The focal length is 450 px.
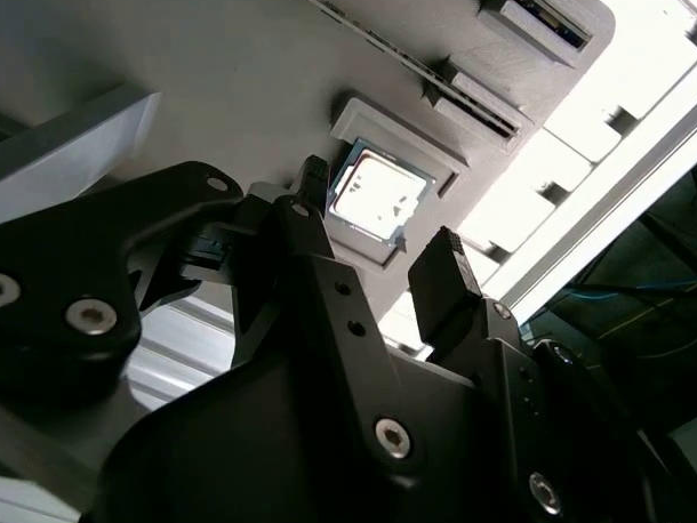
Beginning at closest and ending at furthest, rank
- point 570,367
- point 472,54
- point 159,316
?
point 570,367, point 472,54, point 159,316

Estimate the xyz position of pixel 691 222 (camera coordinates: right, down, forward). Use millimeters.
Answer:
(859, -99, 1110)

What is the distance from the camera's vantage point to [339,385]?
0.225 feet

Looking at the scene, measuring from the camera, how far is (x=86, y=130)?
0.14 metres

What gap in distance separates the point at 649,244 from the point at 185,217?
1.34 m

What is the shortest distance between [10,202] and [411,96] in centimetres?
14.0

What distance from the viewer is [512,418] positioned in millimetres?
79

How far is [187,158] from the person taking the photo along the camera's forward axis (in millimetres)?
198

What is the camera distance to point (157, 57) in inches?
6.93

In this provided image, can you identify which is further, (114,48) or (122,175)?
(122,175)

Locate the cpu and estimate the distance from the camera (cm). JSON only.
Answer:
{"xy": [376, 194], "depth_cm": 19.1}

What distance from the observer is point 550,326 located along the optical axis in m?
1.29

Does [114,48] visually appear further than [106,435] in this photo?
Yes

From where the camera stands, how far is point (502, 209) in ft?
0.71

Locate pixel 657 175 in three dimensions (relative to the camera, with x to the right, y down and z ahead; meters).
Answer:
(0.141, -0.039, 0.202)

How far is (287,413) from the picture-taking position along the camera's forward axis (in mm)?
69

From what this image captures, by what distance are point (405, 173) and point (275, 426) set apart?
13.8 centimetres

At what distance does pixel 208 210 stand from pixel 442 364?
0.07 metres
